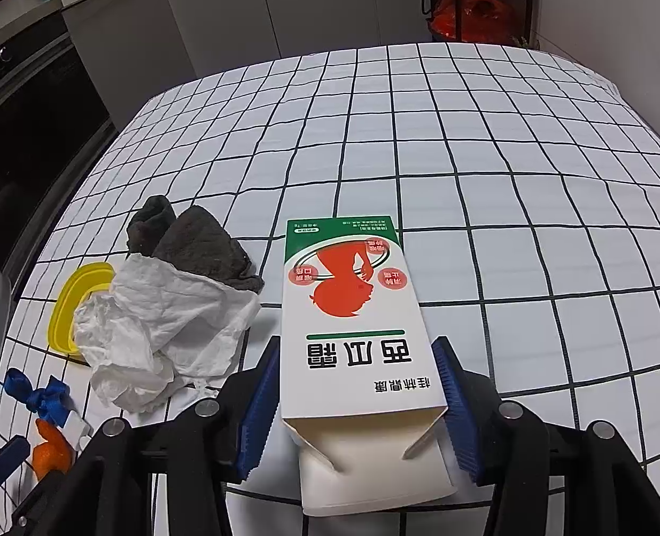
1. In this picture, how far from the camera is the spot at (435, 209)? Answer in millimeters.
188 mm.
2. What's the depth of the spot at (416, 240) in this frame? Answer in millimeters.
177 mm.
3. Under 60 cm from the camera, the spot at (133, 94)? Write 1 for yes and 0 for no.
0
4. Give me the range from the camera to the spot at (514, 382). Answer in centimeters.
12.2 cm.
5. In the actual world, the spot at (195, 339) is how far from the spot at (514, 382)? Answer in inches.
5.9 in.
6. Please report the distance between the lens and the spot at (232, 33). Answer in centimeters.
92.0 cm.
